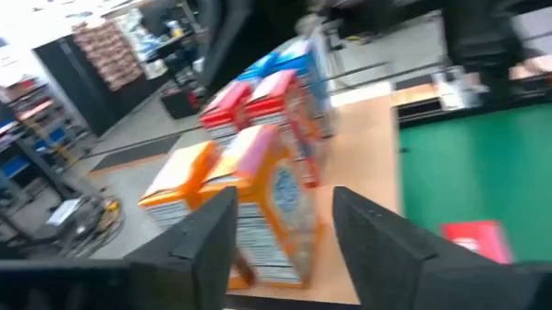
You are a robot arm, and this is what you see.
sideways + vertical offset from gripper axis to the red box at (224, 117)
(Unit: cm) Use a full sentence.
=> It's 4.9 centimeters to the left and 2.7 centimeters down in the gripper's frame.
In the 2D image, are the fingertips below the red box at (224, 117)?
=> Yes.
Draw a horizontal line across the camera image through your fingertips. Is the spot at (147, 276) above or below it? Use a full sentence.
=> In the camera image, the spot at (147, 276) is below the fingertips.
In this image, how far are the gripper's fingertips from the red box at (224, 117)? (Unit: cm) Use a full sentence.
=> The red box at (224, 117) is located 23.1 centimeters from the end effector's fingertips.
